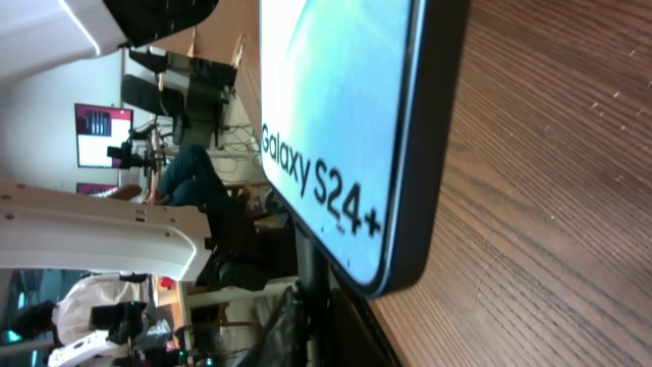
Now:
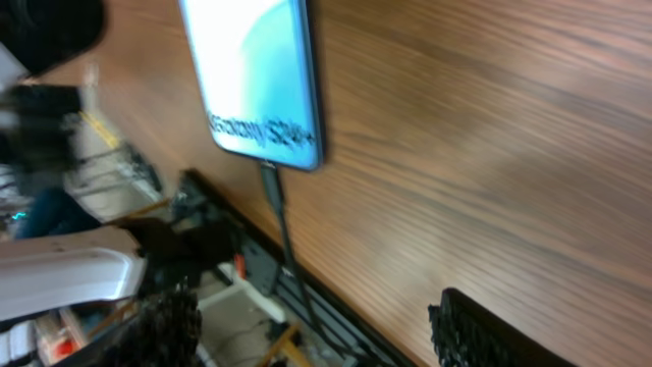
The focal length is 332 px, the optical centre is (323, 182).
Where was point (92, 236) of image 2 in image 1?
[174, 212]
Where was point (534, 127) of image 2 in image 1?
out of view
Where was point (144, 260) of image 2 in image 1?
[210, 252]
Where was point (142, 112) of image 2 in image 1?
hidden
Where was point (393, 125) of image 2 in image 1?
[543, 189]
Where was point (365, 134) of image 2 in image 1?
[496, 187]
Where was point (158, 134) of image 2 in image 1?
hidden
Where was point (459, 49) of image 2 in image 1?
out of view
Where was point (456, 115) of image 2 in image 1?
out of view
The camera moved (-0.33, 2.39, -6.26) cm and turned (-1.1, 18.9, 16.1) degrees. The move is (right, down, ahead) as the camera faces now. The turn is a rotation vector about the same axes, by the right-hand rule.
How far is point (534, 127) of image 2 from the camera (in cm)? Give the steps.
In image 1: out of view, so can't triangulate
Depth ≈ 24.8 cm
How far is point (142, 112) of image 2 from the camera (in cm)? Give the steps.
In image 1: hidden, so can't triangulate
Depth ≈ 62.3 cm
